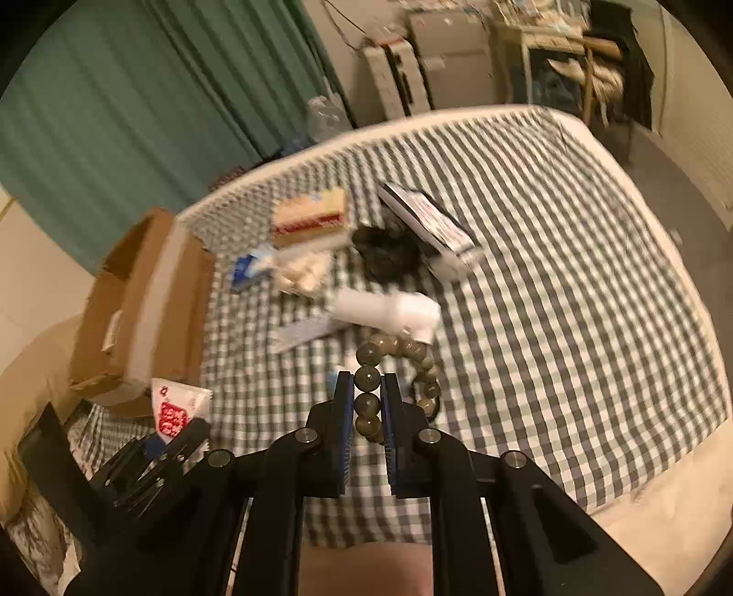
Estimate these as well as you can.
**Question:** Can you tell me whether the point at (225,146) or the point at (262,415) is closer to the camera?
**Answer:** The point at (262,415).

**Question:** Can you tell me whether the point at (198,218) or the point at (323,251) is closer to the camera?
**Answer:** The point at (323,251).

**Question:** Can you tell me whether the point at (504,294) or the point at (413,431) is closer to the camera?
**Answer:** The point at (413,431).

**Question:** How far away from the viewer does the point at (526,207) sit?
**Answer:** 0.287 metres.

